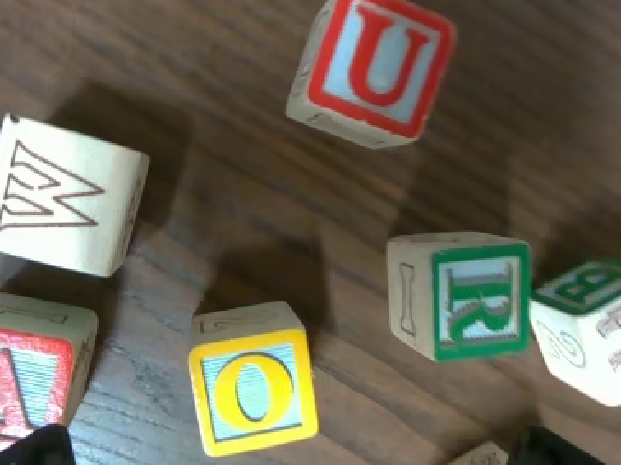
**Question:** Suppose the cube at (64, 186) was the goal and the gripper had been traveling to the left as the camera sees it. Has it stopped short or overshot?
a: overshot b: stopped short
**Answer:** b: stopped short

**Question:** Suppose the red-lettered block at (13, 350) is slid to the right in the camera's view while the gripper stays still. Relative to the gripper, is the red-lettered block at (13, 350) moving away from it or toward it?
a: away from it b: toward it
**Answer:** b: toward it

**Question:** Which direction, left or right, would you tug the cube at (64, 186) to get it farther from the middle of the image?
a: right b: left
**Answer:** b: left

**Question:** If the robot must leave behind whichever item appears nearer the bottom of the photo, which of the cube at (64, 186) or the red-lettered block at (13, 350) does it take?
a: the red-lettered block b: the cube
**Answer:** b: the cube

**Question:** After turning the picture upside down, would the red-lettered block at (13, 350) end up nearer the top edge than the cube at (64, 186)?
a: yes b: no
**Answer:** a: yes

